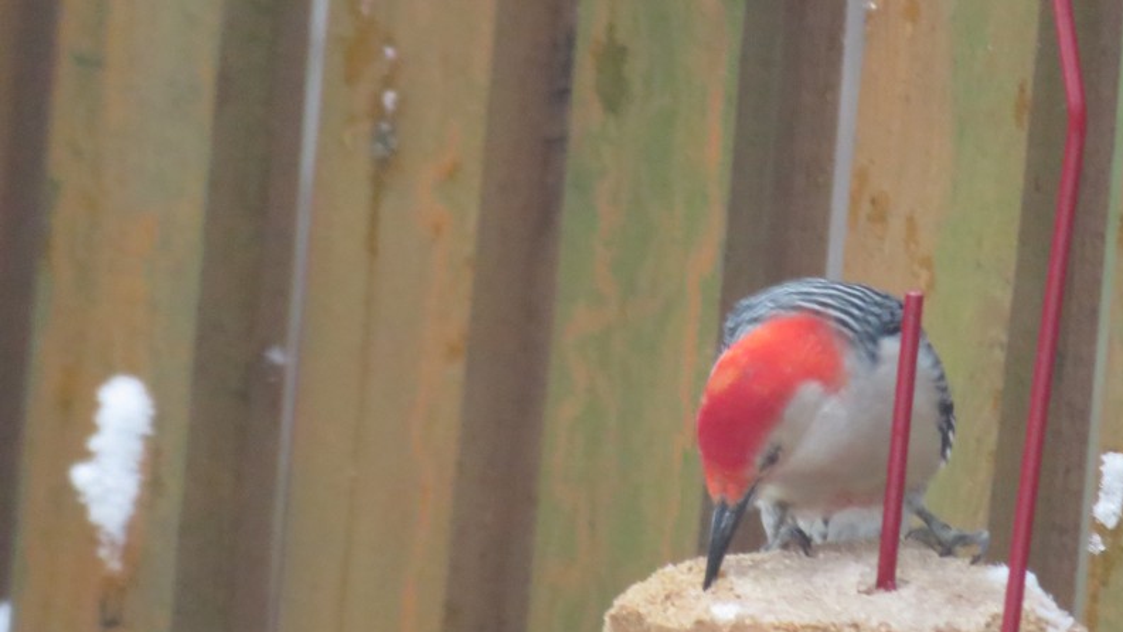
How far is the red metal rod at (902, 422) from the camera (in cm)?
552.9
